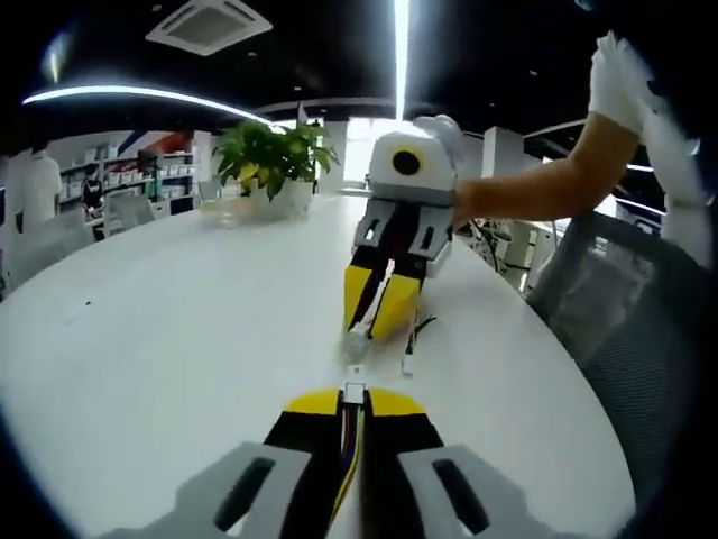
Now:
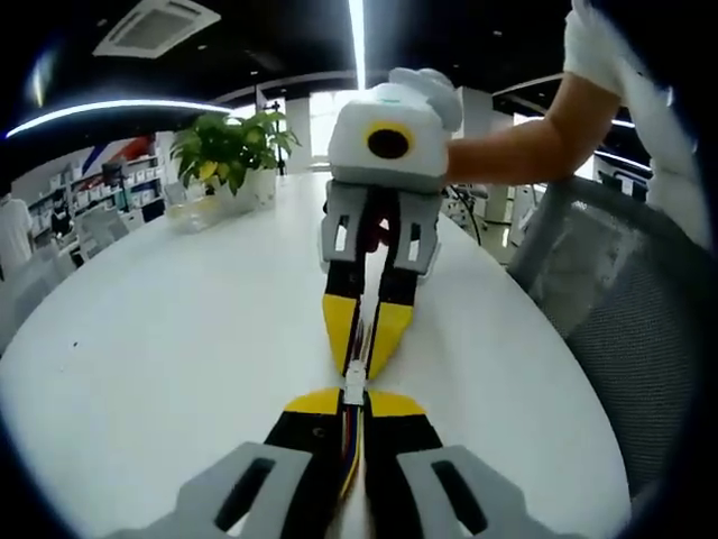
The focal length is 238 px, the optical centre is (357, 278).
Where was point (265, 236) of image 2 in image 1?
[295, 242]
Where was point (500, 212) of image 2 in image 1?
[521, 256]
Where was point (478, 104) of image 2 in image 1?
[510, 146]
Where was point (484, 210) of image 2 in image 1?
[505, 252]
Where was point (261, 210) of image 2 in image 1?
[295, 219]
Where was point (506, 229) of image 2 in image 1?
[525, 274]
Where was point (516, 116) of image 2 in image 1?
[545, 159]
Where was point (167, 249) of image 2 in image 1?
[197, 238]
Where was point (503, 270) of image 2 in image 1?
[517, 298]
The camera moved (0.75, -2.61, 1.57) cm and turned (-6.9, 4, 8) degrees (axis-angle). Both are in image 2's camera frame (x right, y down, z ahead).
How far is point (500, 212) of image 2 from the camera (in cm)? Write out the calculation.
In image 1: (521, 256)
Lens distortion: too large to triangulate
Depth by eye ≈ 320.7 cm
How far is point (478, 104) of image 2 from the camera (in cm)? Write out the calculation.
In image 1: (510, 146)
Lens distortion: too large to triangulate
Depth by eye ≈ 334.0 cm
